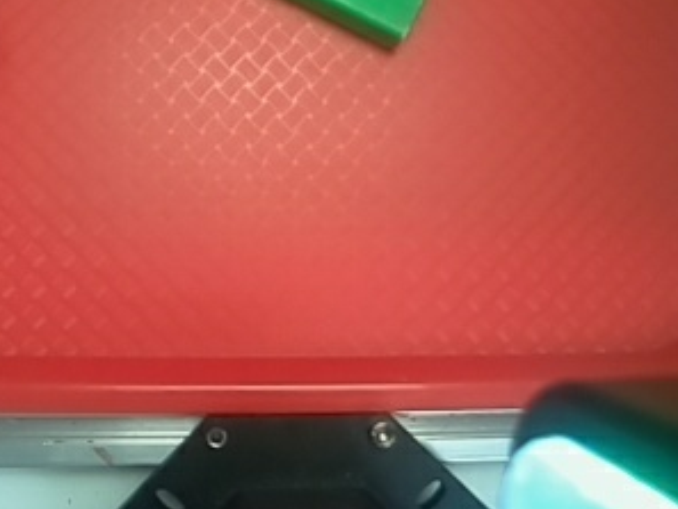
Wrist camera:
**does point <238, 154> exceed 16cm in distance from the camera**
yes

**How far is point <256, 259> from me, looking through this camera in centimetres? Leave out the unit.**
28.5

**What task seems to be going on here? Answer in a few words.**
Possibly picking an object from a tray

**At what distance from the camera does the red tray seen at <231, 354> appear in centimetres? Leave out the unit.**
28.2

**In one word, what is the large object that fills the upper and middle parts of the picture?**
Tray

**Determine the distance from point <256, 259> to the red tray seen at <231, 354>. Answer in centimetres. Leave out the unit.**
3.7

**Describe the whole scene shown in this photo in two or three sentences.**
A red tray with a woven-textured surface fills most of the view, with part of a green object lying on it at the top edge. Below the tray are a metallic rail and a black bracket with screws on a pale surface. A blurry dark shape with a bright bluish-white face is in the bottom right corner.

